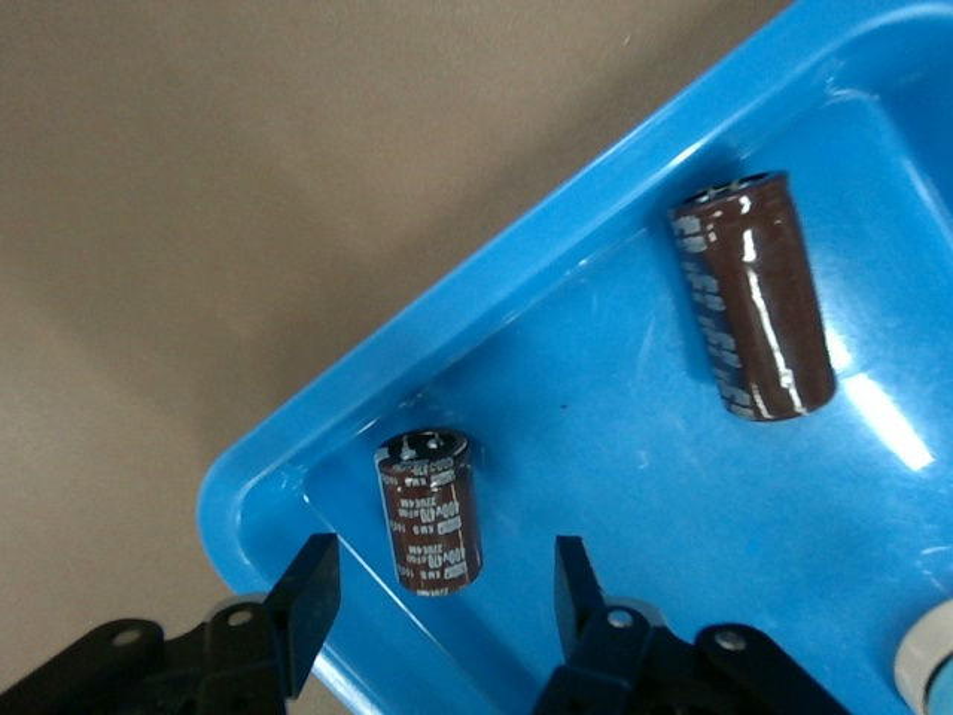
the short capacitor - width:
28 mm
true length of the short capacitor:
52 mm
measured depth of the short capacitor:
173 mm
